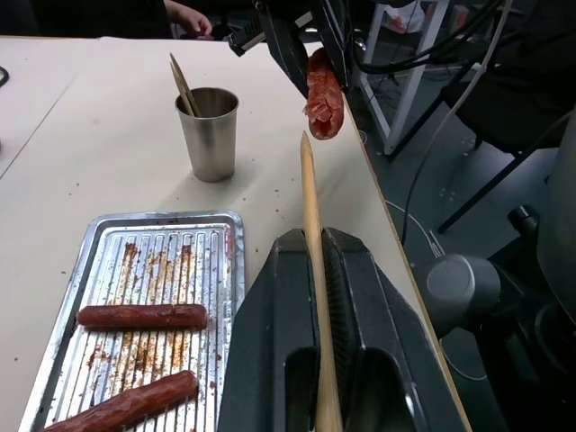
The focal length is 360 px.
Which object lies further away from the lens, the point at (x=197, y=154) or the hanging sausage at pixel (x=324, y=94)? I think the point at (x=197, y=154).
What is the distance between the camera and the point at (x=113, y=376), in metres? It's 0.234 m away.
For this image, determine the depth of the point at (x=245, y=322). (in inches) Looks like 2.6 in.
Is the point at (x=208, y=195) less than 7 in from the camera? nope
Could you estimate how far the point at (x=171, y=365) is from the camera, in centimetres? Depth: 24.2 cm.
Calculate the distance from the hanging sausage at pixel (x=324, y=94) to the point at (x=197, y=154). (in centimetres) About 21.2 cm.
